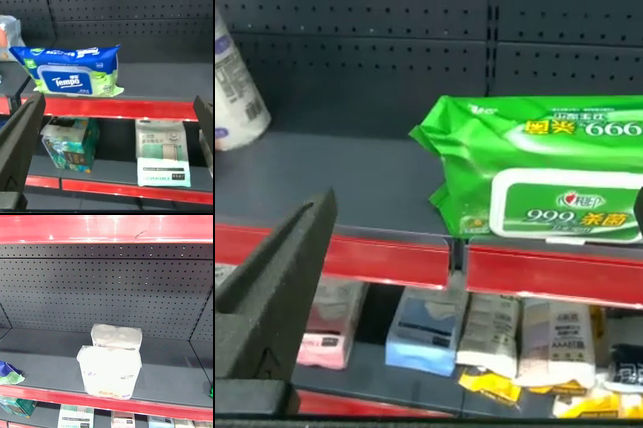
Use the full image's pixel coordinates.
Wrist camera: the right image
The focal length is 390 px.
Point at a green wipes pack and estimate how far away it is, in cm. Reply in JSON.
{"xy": [591, 167], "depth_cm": 25.2}
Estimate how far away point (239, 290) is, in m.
0.087
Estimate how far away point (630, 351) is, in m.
0.580
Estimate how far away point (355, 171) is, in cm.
38.8
